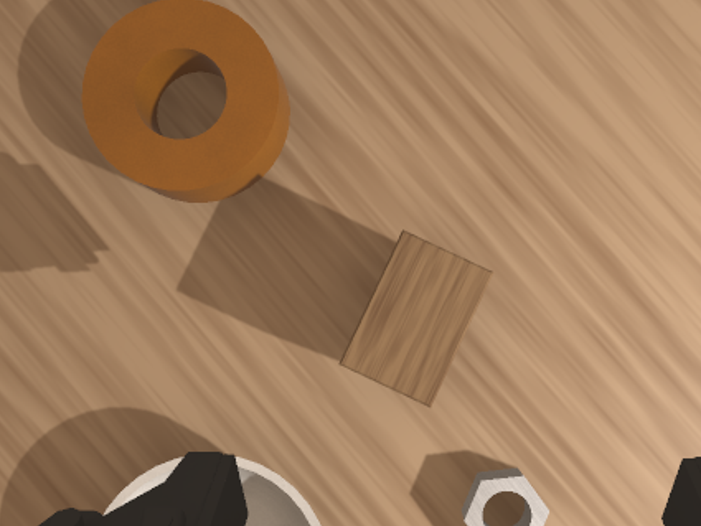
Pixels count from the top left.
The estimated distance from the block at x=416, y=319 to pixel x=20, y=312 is 151 millimetres.
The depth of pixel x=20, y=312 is 242 millimetres.
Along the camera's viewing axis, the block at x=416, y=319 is 186 millimetres out.
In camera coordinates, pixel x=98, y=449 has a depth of 233 millimetres.
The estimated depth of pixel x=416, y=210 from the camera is 231 millimetres.
